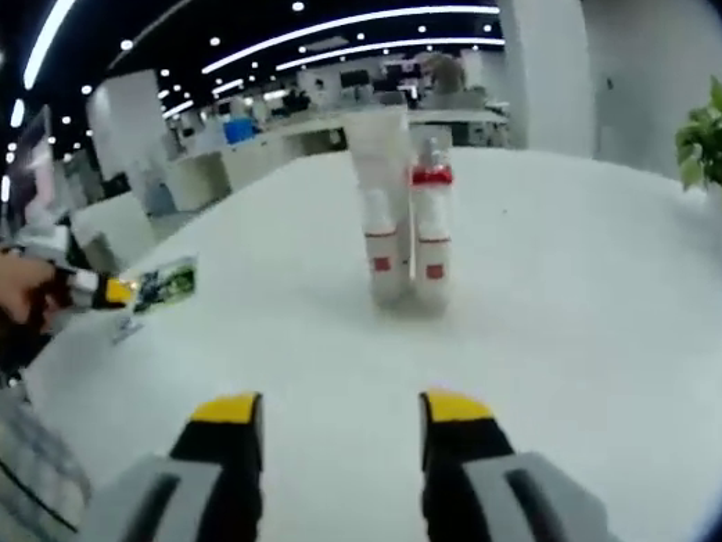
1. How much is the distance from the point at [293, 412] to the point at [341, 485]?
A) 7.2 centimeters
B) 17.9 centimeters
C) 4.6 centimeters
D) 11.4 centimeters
A
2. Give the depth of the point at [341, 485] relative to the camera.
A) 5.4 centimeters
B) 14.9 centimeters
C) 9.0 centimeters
B
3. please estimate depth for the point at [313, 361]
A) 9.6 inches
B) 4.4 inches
A
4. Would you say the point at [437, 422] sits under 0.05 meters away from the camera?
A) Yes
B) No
B
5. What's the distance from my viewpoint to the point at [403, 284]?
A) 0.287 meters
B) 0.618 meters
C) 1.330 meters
A
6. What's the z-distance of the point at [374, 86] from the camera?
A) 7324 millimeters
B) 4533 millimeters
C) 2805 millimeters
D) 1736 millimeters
B
